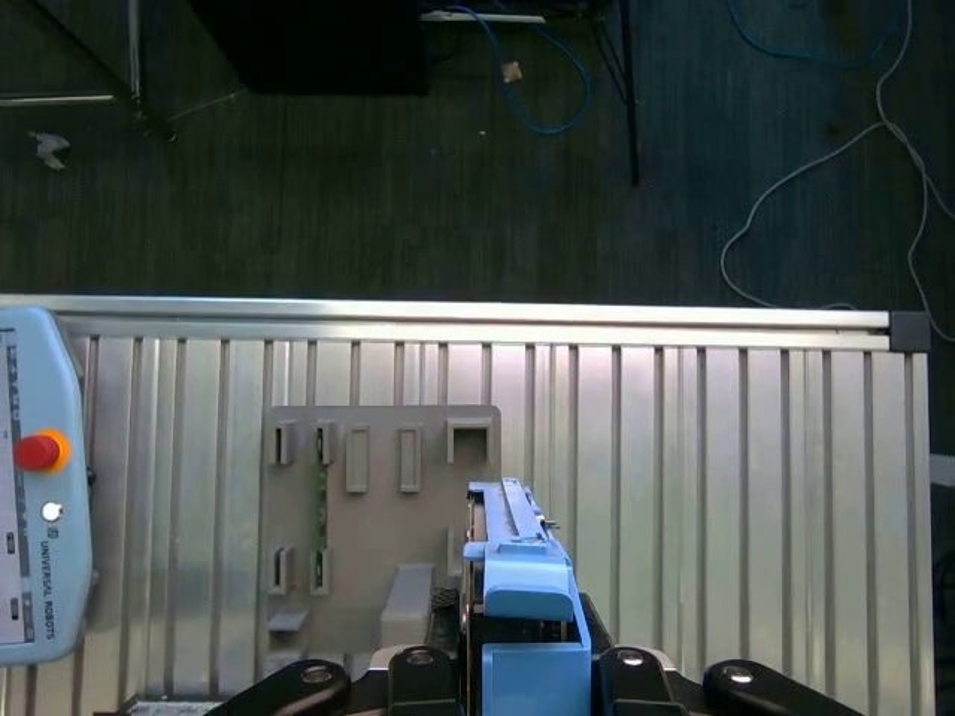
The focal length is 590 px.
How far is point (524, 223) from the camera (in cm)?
139.7
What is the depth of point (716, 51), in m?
1.44
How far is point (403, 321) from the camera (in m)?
0.54
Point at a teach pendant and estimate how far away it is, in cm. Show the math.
Pixel: (33, 509)
Edge pixels: (47, 311), (47, 661)
Apparent size = 661 − 311 = 350 px
True size ≈ 28.9 cm
Distance = focal length × true size / apparent size = 590 × 28.9 / 350 = 48.7 cm
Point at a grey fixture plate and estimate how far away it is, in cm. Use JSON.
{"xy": [375, 522], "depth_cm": 51.9}
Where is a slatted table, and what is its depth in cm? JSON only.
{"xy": [746, 494], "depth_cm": 54.2}
